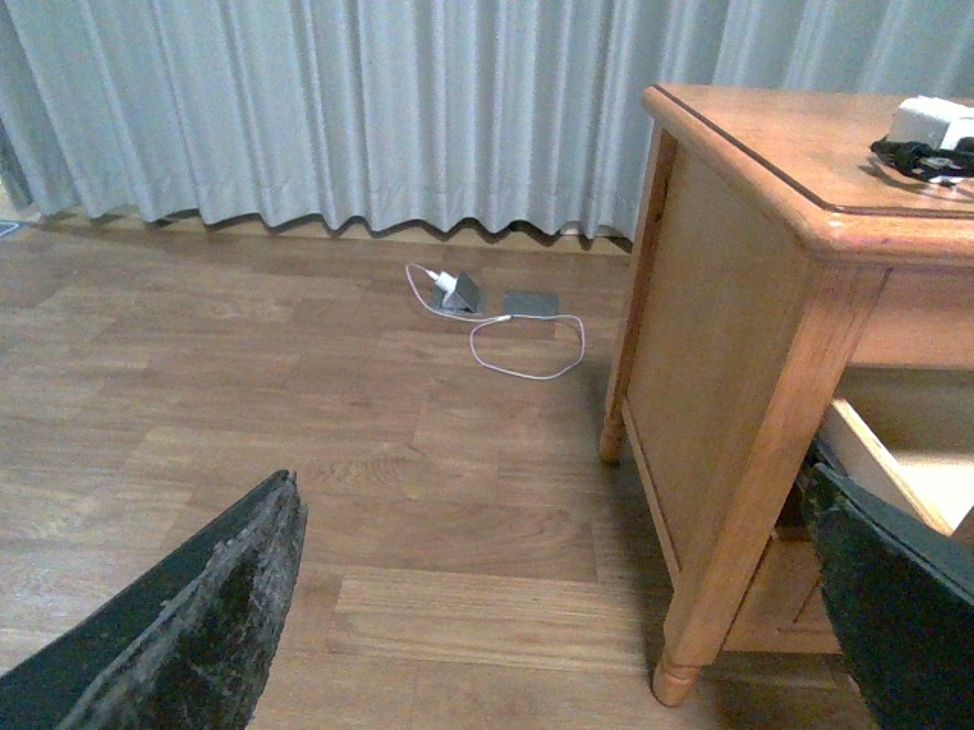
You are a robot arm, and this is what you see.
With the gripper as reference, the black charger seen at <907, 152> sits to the right.
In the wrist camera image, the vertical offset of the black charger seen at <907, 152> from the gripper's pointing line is 11 mm up.
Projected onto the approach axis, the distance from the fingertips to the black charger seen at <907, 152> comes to 263 mm.
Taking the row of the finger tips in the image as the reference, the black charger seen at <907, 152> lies above it.
